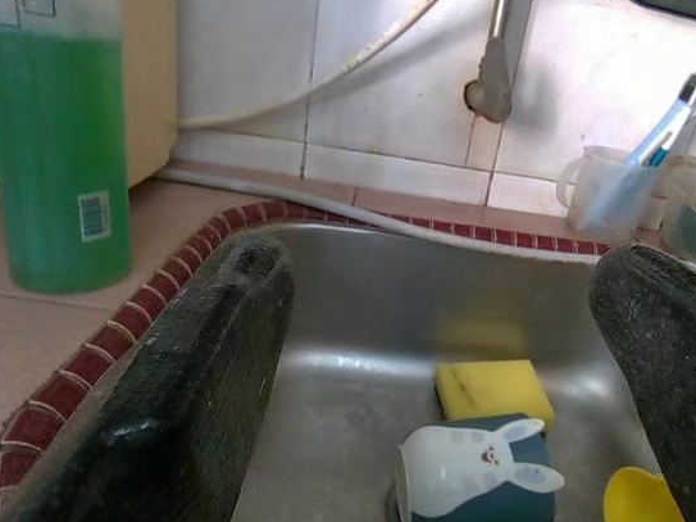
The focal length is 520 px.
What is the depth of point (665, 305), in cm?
8.1
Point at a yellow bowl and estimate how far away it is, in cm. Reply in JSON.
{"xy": [628, 489], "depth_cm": 34.9}
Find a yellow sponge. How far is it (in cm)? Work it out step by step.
Location: (474, 387)
Opposite edges: (439, 395), (545, 395)
Apparent span = 545 - 439 = 106 px
Real span ≈ 9.7 cm
Depth = focal length × real span / apparent span = 520 × 9.7 / 106 = 47.6 cm
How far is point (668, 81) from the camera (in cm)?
49.9
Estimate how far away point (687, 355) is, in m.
0.074
